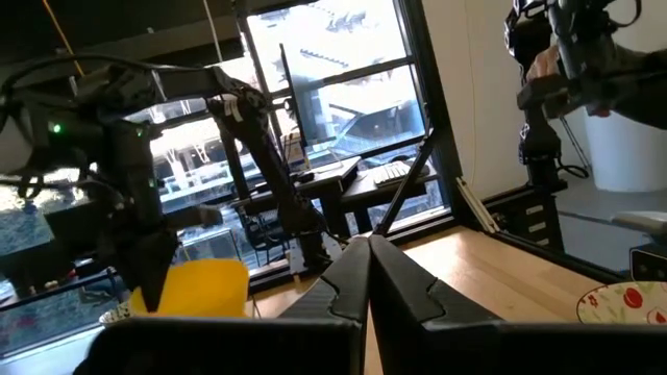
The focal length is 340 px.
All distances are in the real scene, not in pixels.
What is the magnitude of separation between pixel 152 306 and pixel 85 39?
337.8cm

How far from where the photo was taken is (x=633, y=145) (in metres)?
2.686

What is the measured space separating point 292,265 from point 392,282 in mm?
726

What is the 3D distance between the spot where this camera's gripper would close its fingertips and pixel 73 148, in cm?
35.7

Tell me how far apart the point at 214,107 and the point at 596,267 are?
2.209 feet

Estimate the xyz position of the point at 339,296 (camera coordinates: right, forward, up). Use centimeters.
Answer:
(0.0, 6.4, -2.0)

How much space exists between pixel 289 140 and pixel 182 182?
6.157 ft

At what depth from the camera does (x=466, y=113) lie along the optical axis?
3.172m

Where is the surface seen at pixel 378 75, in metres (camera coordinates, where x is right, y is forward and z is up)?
(0.420, 3.350, 1.150)

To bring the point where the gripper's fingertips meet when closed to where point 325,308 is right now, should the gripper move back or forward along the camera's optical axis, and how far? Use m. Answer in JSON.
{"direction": "back", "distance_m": 0.050}

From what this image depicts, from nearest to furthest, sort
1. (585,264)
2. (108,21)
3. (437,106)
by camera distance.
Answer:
(585,264) → (437,106) → (108,21)

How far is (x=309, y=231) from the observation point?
741 mm

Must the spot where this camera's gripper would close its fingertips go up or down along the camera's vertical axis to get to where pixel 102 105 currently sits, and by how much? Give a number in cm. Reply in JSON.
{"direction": "up", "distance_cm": 11.3}

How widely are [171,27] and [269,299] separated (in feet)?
9.993

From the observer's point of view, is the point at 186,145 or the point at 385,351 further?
the point at 186,145

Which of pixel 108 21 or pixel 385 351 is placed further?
pixel 108 21

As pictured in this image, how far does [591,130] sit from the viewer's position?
115.53 inches

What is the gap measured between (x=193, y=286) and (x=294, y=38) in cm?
322.5

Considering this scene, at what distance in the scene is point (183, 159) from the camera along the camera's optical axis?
3119 mm

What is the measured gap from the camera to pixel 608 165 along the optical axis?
2900mm

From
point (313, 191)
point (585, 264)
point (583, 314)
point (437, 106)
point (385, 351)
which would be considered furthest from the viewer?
point (313, 191)

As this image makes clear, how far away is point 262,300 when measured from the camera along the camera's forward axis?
717 mm

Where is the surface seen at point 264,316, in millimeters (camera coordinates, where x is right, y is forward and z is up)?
(-139, 646, -241)

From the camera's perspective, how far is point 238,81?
0.618m

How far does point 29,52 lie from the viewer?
271.2 cm

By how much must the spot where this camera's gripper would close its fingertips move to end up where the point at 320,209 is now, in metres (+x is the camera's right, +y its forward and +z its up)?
(-0.070, 1.143, -0.051)

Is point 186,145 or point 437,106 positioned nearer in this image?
point 437,106
